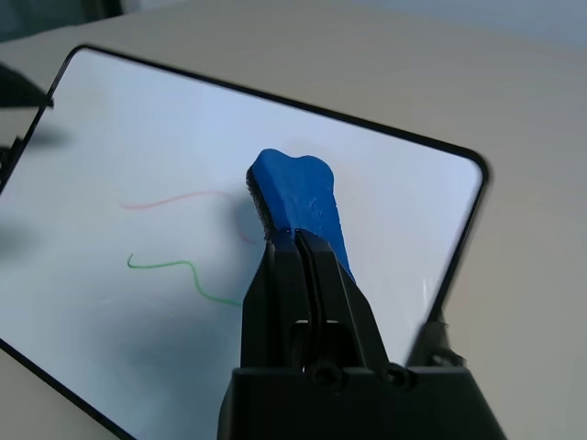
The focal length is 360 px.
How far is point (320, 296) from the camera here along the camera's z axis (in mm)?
91

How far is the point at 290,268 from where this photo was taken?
100 millimetres

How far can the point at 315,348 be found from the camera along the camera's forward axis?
0.084 metres

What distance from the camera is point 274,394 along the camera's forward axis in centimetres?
5.9

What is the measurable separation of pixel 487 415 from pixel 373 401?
0.020m

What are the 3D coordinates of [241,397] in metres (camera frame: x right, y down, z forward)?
(-0.008, 0.029, 0.059)

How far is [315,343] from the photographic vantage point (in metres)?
0.084

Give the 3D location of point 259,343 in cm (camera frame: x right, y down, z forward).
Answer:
(-0.7, 2.8, 8.1)

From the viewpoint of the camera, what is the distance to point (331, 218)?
0.149 meters

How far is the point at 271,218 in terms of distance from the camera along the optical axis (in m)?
0.141

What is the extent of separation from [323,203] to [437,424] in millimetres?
102

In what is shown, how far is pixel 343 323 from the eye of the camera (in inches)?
3.25

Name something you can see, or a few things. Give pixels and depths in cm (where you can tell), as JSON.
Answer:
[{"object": "whiteboard", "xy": [386, 198]}, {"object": "eraser", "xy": [301, 194], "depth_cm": 14.7}]
